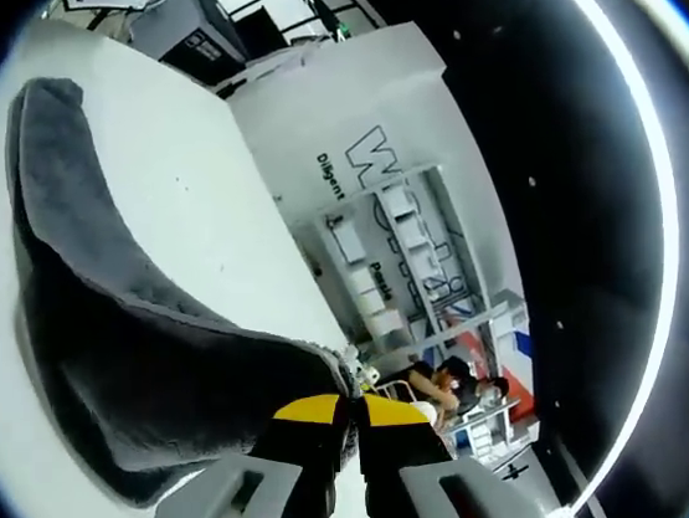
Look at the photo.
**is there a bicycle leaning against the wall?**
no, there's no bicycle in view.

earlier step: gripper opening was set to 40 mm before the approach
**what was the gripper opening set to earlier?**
it was set to 40 mm.

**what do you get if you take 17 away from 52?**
you get 35.

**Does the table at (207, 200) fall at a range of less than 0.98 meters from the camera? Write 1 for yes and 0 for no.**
1

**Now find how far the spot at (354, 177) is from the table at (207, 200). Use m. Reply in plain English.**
The distance of the table at (207, 200) from the spot at (354, 177) is about 2.25 meters.

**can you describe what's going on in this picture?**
a fisheye view from a gripper with black and yellow fingertips shows a dark grey cloth on a white surface, with shelves, wall lettering and people in the background.

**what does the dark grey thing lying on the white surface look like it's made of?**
soft fabric

